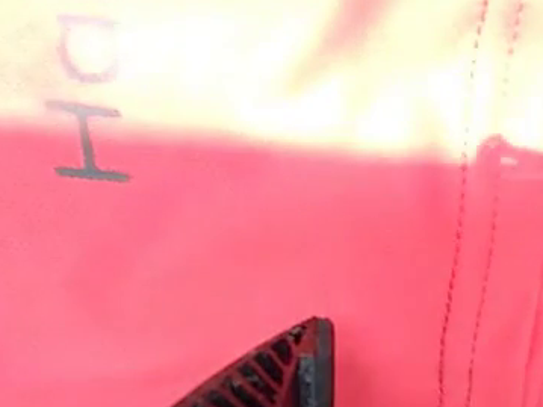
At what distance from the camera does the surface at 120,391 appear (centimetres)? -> 17.2
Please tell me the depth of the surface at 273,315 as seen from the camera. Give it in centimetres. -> 15.7
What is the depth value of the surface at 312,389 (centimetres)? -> 12.6
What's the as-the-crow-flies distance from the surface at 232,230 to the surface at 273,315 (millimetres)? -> 22
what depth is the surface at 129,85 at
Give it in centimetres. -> 15.3
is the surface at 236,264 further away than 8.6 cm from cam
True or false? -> True.
